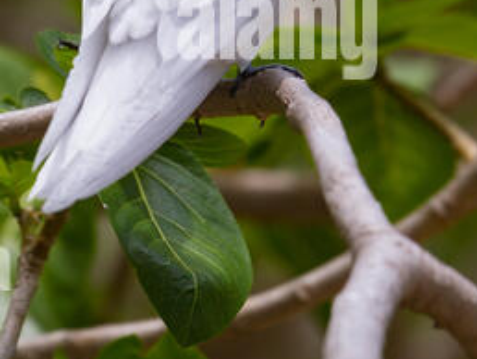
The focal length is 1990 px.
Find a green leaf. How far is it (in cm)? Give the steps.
Location: (182, 243)
Opposite edges: (148, 160), (217, 332)
Apparent span = sqrt((217 - 148)^2 + (332 - 160)^2) = 185 px
Physical span ≈ 6.8 cm
Depth = focal length * physical span / apparent span = 1990 * 6.8 / 185 = 73.1 cm
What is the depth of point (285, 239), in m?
1.05
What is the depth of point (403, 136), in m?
0.96
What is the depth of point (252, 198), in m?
1.08
